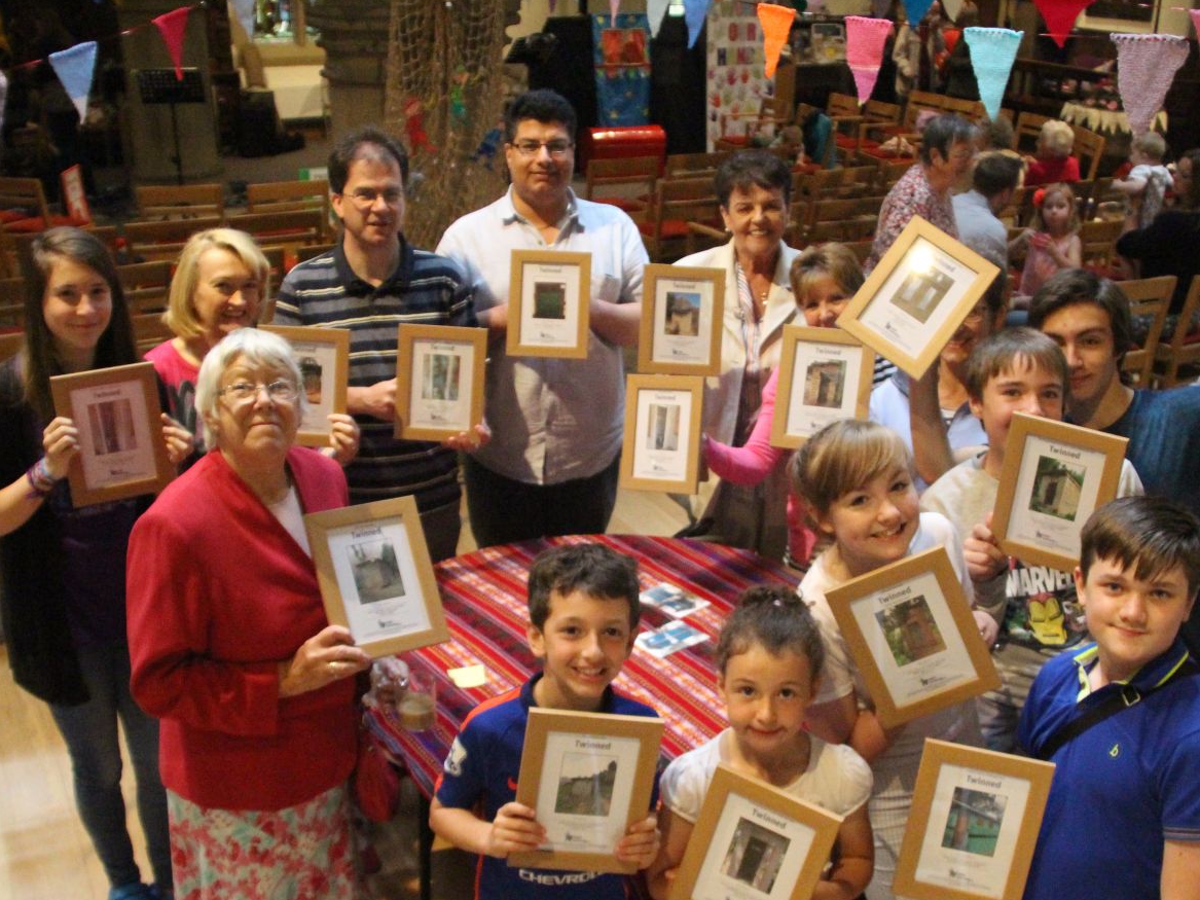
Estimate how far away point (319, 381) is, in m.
2.938
